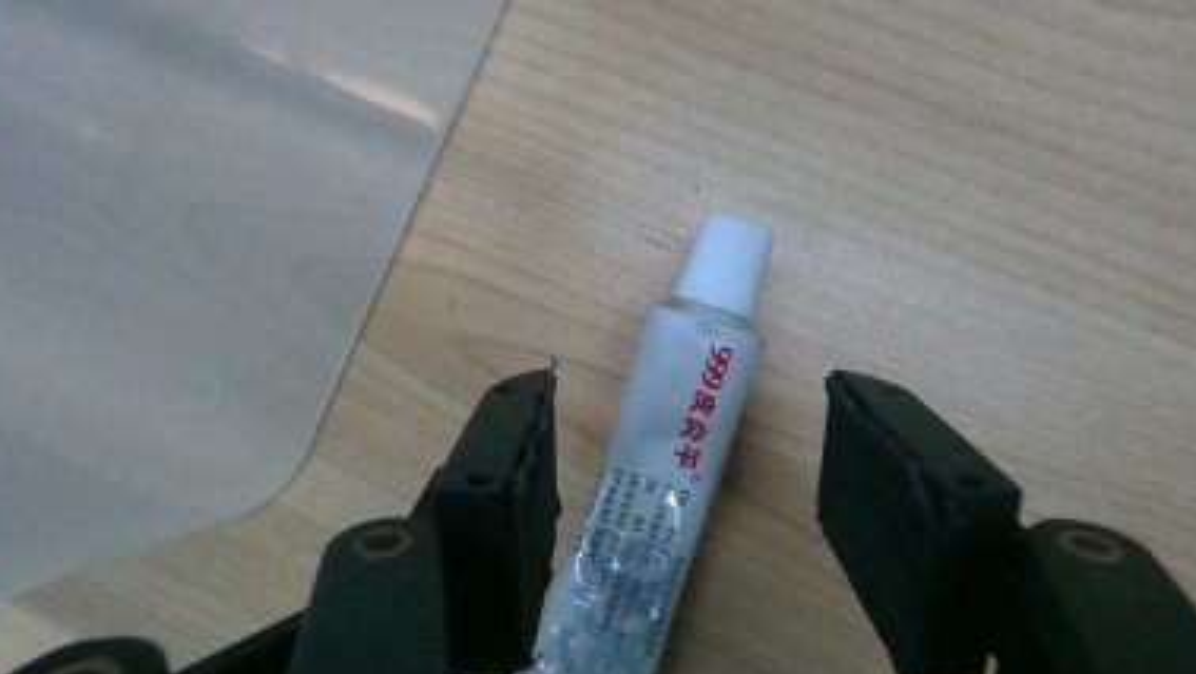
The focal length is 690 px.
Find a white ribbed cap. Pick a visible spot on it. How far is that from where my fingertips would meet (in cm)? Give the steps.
Where the fingertips would meet: at (686, 419), depth ≈ 11.2 cm
White ribbed cap: at (729, 257), depth ≈ 12.4 cm
Forward = object depth - fingertip depth = 12.4 - 11.2 = 1.2 cm
Right of the fingertips ≈ 0.9 cm
Down from the fingertips ≈ -2.8 cm
Total distance = √(forward² + right² + down²) = √(1.2² + 0.9² + (-2.8)²) = 3.2 cm
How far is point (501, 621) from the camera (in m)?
0.075
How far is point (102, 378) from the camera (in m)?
0.149
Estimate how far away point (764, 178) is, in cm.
13.6
